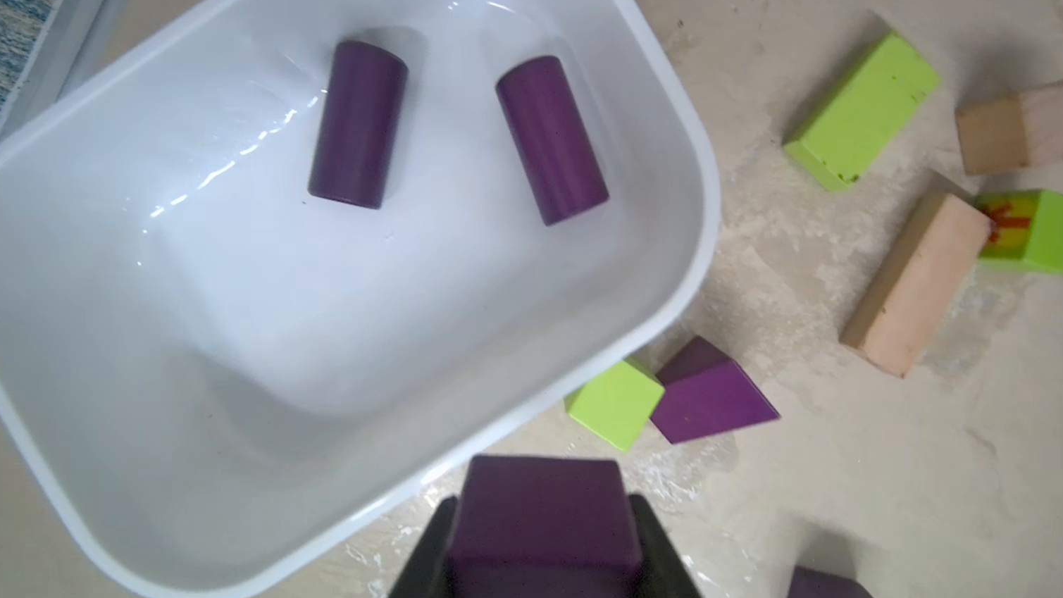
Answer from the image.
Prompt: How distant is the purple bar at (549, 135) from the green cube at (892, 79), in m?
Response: Around 0.149 meters, point to point.

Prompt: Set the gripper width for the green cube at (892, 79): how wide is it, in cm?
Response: Probably around 3.1 centimeters.

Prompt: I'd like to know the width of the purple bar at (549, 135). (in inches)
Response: That'd be about 1.1 inches.

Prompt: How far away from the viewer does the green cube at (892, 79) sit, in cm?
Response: Estimated at 20.0 centimeters.

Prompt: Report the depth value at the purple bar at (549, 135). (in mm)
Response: 184 millimeters.

